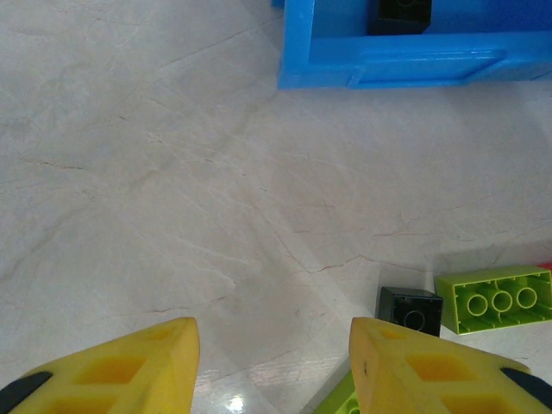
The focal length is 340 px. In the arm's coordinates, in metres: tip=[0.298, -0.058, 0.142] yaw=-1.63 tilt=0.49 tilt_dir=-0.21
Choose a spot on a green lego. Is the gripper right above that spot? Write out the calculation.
Green lego: pixel (506, 297)
Where the gripper would land: (257, 269)
Gap right in the picture ≈ 0.153 m
Gap up in the picture ≈ -0.018 m
Picture right, in the arm's axes = (cos(yaw), sin(yaw)) = (cos(-1.63), sin(-1.63)) = (-0.059, -0.998)
Picture up, in the arm's axes = (-sin(yaw), cos(yaw)) = (0.998, -0.059)
Move = gap right × picture right + gap up × picture up = 0.153 × (-0.059, -0.998) + (-0.018) × (0.998, -0.059) = (-0.027, -0.152) m
Target = tip + move = (0.298, -0.058) + (-0.027, -0.152) = (0.271, -0.210) m
Length of the move = √((-0.027)² + (-0.152)²) = 0.154 m
Lined up (within 0.02 m)? 0.154 ≥ 0.02, so no
